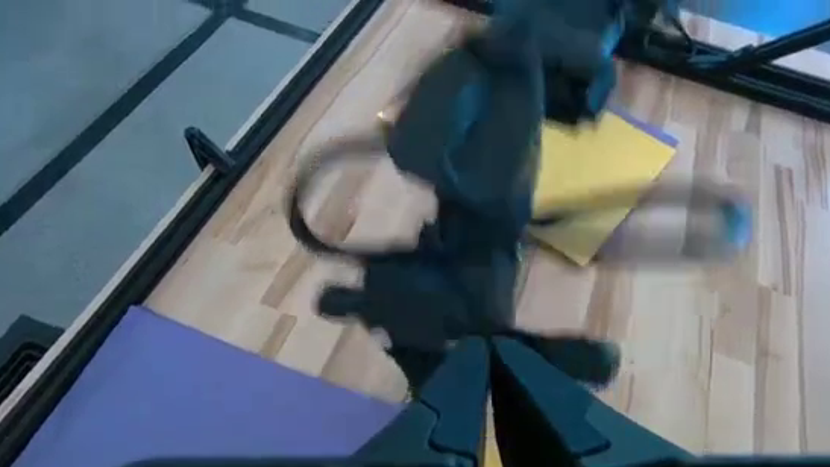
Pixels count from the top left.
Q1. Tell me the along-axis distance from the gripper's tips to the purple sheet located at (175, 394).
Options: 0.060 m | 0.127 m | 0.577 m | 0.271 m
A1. 0.271 m

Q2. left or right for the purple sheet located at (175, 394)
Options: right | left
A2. left

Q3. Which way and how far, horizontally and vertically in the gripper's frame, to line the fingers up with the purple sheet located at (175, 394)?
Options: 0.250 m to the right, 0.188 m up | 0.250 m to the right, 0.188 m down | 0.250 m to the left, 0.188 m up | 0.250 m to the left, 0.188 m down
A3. 0.250 m to the left, 0.188 m down

